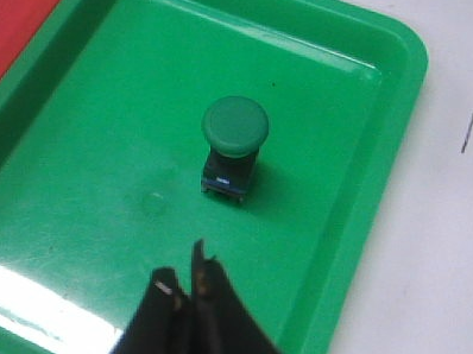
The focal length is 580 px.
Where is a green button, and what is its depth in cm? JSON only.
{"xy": [235, 124], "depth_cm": 33.1}
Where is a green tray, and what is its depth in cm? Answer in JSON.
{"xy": [17, 260], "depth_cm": 37.3}
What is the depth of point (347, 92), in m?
0.432
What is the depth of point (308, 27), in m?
0.445
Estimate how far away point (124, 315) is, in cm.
35.8
